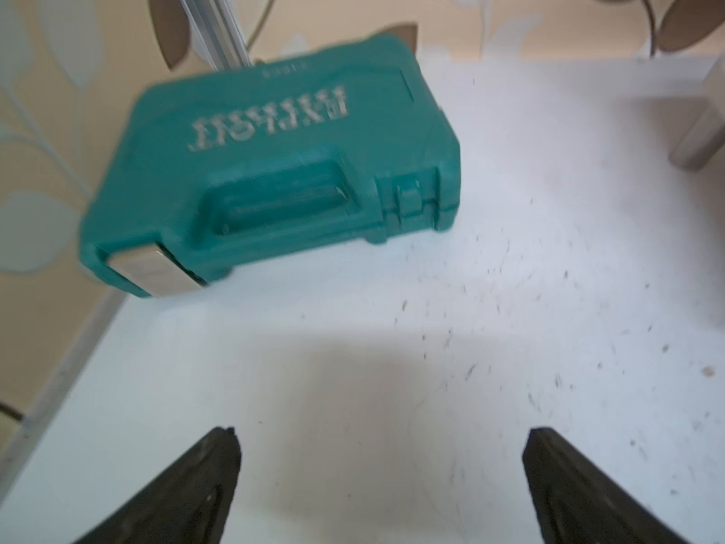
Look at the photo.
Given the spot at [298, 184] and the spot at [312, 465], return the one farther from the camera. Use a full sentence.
In terms of distance to the camera, between the spot at [298, 184] and the spot at [312, 465] the larger belongs to the spot at [298, 184].

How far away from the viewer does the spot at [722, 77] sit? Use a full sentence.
In this image, the depth of the spot at [722, 77] is roughly 17.7 cm.

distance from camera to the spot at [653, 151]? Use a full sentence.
Seen from the camera, the spot at [653, 151] lies at a depth of 23.5 cm.

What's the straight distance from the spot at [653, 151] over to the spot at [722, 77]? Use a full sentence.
The direct distance between the spot at [653, 151] and the spot at [722, 77] works out to 6.4 cm.

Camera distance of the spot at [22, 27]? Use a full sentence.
From the lens, the spot at [22, 27] is about 22.7 cm away.

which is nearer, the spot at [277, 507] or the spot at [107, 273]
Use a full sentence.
Looking at the spot at [277, 507] and the spot at [107, 273], what sits nearer the lens is the spot at [277, 507].

